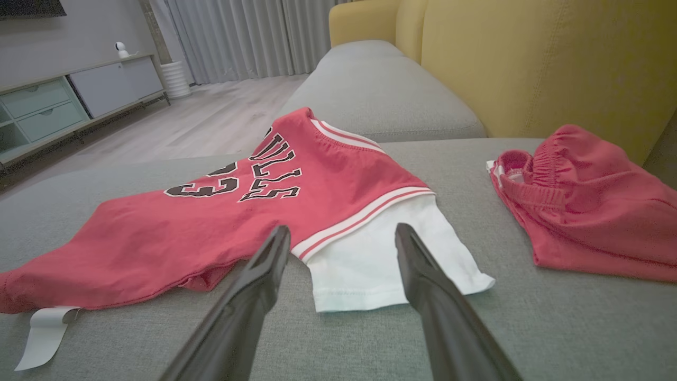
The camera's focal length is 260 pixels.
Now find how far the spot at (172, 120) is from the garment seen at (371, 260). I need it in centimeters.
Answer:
255.2 cm
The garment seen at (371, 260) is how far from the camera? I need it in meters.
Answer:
0.215 m
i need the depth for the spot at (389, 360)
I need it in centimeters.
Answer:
16.3 cm
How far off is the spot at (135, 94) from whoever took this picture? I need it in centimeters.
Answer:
223.1 cm
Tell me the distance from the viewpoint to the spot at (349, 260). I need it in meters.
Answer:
0.215 m
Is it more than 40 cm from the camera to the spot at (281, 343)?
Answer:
nope
